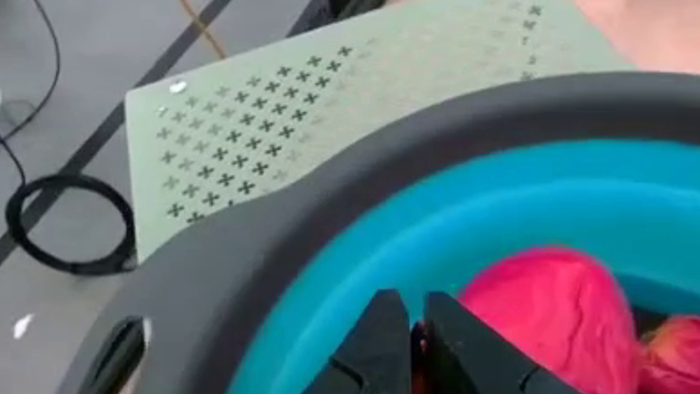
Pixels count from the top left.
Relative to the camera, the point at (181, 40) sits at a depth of seven feet.
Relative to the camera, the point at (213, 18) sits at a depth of seven feet.
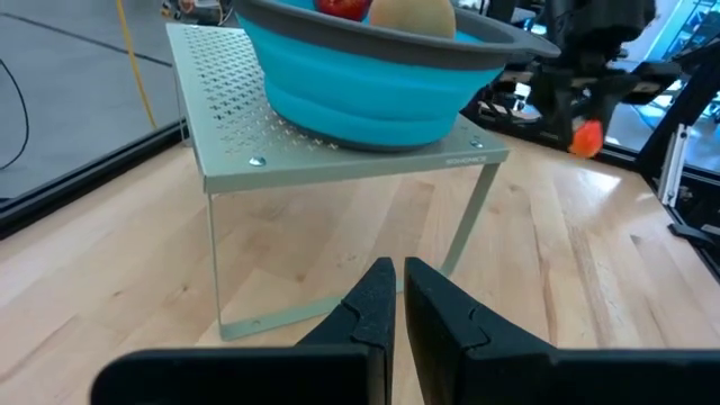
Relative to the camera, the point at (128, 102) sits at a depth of eight feet.
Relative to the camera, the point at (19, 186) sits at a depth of five feet.
